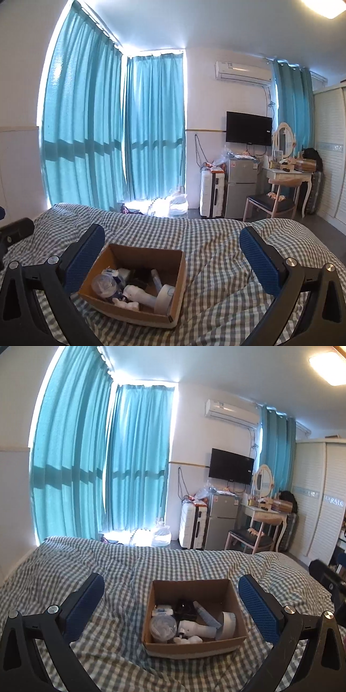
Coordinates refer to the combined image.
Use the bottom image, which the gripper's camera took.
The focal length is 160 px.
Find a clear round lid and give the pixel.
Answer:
(163,625)

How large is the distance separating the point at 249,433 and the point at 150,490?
1.841 m

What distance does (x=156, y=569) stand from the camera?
1.951ft

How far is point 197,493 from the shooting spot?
2.350m

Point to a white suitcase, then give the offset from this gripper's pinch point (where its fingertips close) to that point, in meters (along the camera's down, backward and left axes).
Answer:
(190, 527), offset (0.064, -1.944, -0.226)

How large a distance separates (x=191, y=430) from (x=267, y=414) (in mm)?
1491

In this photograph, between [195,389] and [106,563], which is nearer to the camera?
[106,563]

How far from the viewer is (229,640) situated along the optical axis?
0.800ft

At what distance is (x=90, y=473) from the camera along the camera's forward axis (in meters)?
1.573

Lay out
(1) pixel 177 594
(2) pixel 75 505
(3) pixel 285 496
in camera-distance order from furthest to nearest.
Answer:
(3) pixel 285 496 > (2) pixel 75 505 > (1) pixel 177 594

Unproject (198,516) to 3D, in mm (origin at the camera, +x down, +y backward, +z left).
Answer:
(-29, -2025, -312)

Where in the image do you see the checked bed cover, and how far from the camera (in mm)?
[129,564], 625 mm

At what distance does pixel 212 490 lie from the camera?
2148mm

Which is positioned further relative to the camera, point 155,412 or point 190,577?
point 155,412

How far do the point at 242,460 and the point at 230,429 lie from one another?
1.693 feet

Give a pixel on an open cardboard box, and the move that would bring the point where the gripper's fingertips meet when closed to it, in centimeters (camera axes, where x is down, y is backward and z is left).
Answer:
(190,587), offset (14.3, -28.8, -5.1)

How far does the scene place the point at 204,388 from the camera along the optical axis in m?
1.925

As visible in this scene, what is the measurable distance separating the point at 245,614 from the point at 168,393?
2.741 meters

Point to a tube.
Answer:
(205, 614)

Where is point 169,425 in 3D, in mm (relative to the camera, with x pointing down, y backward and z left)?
(-1394, -2148, 53)

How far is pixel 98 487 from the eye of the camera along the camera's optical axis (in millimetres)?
1979

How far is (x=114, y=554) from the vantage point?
0.678 m
